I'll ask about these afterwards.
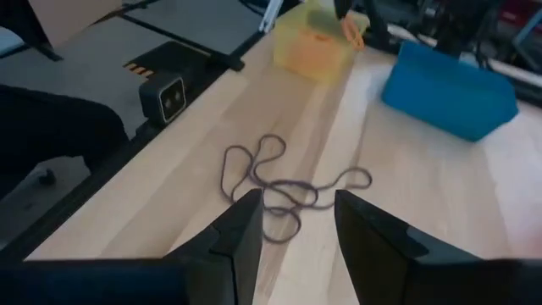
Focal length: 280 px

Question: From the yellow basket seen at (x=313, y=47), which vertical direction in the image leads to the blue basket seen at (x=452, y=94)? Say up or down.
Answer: down

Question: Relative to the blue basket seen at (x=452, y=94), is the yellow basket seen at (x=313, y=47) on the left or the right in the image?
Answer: left

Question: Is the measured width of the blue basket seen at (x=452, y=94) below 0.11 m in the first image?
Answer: nope

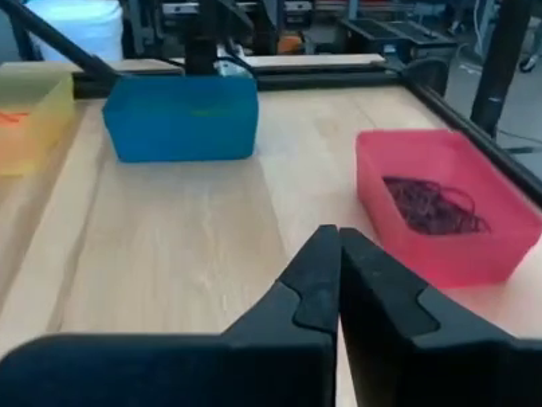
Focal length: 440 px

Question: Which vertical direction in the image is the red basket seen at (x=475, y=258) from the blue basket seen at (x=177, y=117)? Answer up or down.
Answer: down

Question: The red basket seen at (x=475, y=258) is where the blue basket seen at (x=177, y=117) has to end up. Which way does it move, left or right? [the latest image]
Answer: right

